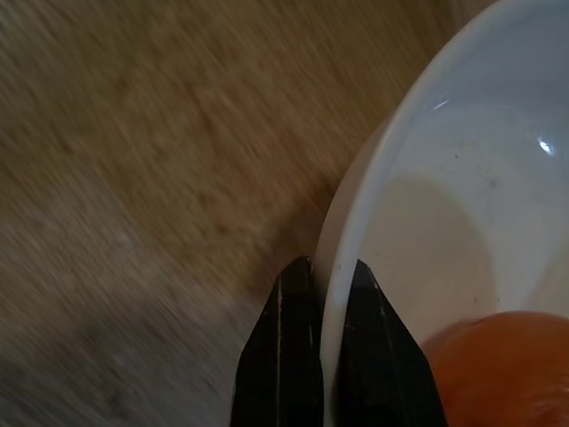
### Determine the distance from the white bowl located at (481,207) to pixel (60,33). In inches, please.
about 5.4 in

### Depth reading at pixel (60,33)? In inches, please.
about 5.1 in

### How far from the camera would you say pixel (50,31) is? In inches, please.
about 5.1 in

### pixel (332,133) vs the white bowl located at (481,207), which is further away
pixel (332,133)

